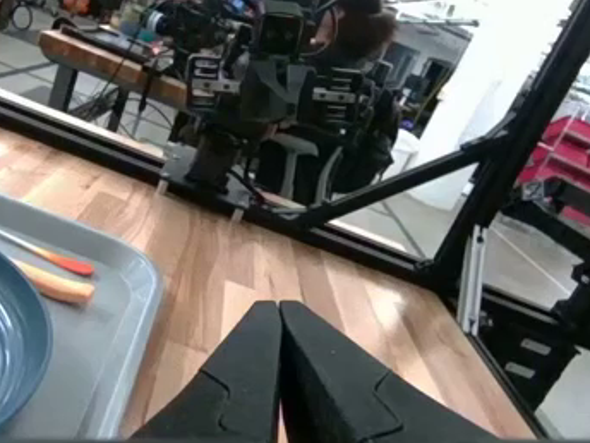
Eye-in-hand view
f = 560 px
**Question:** Identify whichever of the spot at column 42, row 282 and the spot at column 467, row 38 lies farther from the camera.
A. the spot at column 42, row 282
B. the spot at column 467, row 38
**Answer:** B. the spot at column 467, row 38

**Question:** For this photo, is the spot at column 460, row 153 or the spot at column 144, row 356 closer to the camera?
A. the spot at column 460, row 153
B. the spot at column 144, row 356
**Answer:** B. the spot at column 144, row 356

**Question:** From where this photo was taken, how far away is the spot at column 451, row 38?
A. 68 inches
B. 205 inches
C. 118 inches
**Answer:** B. 205 inches

**Question:** What is the distance between the camera and the spot at column 258, row 84?
A. 22 inches
B. 5 inches
C. 45 inches
D. 11 inches
**Answer:** A. 22 inches

**Question:** How much distance separates the camera from the spot at column 45, row 390?
A. 26 inches
B. 54 inches
C. 13 inches
D. 112 inches
**Answer:** C. 13 inches

**Question:** Could you tell me how far apart the spot at column 42, row 282 and the spot at column 45, row 390 really are?
A. 7 inches
B. 3 inches
C. 4 inches
**Answer:** C. 4 inches

